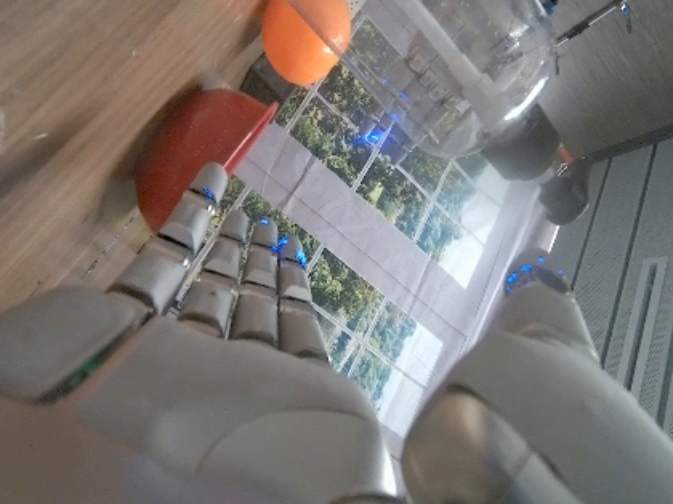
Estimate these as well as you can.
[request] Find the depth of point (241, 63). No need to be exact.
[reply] 15 inches
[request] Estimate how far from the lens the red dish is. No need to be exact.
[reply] 10 inches
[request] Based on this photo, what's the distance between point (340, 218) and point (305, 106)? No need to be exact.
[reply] 10 inches
